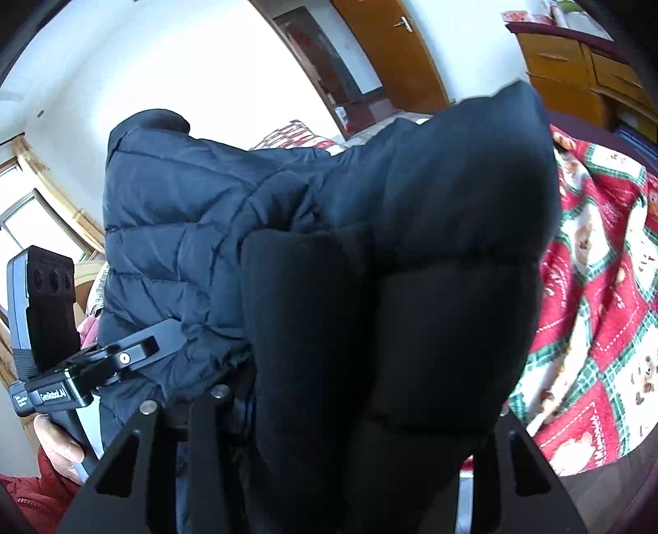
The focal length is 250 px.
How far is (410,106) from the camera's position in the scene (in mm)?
2029

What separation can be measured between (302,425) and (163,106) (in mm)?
2653

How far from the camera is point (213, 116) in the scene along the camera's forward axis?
1.792 m

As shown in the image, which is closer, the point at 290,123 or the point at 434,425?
the point at 434,425

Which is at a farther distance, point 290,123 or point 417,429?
point 290,123

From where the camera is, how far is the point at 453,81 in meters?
1.332

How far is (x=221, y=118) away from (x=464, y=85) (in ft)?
6.877

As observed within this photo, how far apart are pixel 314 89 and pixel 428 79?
1.058 m

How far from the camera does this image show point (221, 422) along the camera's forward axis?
0.068 meters

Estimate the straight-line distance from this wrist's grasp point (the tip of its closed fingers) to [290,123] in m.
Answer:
1.390

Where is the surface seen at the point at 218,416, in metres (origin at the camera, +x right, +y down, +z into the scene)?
(-0.034, 0.044, 0.069)

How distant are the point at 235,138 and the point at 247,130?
5.36 inches

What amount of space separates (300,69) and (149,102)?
1450 mm

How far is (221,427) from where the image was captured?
6.5cm

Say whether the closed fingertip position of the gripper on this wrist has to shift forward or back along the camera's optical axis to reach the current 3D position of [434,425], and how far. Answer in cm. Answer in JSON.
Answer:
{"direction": "back", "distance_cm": 8.0}

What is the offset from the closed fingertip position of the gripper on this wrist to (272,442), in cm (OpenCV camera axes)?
(-1.5, 0.6, -7.3)

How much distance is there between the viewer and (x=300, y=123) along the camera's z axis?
1.019 m

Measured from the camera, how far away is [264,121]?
1.967m

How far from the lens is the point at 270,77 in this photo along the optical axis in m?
1.712

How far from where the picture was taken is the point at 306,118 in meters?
2.047

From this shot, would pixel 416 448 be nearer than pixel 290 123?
Yes

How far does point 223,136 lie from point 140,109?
3.060 ft

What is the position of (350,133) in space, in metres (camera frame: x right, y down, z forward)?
(0.278, -1.458, 2.194)

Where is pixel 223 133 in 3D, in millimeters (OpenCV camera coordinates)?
(-913, -1362, 1925)

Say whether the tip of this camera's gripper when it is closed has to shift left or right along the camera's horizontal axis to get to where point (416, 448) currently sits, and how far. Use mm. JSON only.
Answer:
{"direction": "right", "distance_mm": 21}
